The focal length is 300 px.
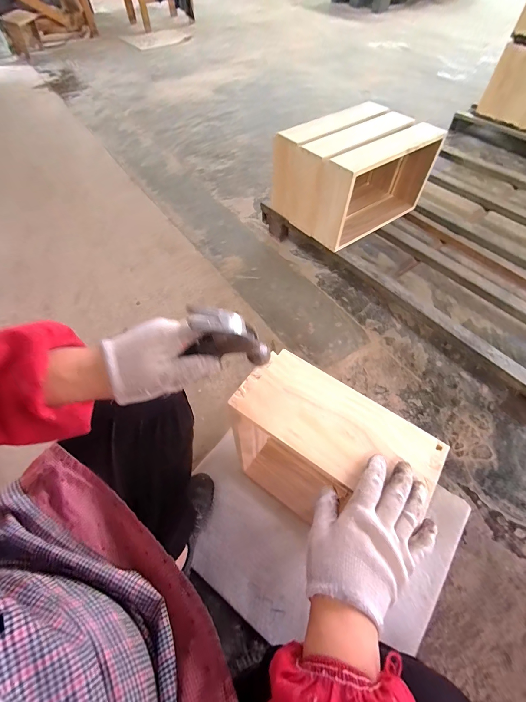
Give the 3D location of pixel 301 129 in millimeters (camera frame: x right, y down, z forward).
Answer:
(127, -723, 990)

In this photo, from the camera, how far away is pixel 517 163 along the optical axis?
1587 mm

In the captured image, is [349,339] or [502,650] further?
[349,339]

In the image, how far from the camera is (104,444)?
41.3 cm

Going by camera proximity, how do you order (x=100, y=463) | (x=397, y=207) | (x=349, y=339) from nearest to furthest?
(x=100, y=463)
(x=349, y=339)
(x=397, y=207)

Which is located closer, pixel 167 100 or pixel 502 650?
pixel 502 650

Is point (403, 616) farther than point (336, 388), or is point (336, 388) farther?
point (403, 616)

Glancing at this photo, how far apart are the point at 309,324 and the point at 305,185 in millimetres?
459

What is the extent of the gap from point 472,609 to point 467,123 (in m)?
2.270

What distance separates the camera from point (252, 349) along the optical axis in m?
0.304

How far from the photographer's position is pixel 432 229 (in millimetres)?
1141

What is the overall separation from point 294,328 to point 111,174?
1.334 m

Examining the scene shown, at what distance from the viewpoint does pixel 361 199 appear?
47.54 inches

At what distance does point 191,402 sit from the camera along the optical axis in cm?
88.1

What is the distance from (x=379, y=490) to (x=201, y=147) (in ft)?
6.566

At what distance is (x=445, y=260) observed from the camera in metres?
1.063

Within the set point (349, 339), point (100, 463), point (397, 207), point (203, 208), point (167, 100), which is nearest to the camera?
point (100, 463)

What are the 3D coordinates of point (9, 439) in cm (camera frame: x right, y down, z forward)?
(-22.4, 7.8, 26.5)

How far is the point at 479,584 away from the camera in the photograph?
2.141 feet

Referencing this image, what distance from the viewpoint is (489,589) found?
646mm

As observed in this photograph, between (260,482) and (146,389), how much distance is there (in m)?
0.577

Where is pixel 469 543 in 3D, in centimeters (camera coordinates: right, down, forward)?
(48.1, 44.8, 69.4)

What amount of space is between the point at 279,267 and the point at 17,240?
1248 mm
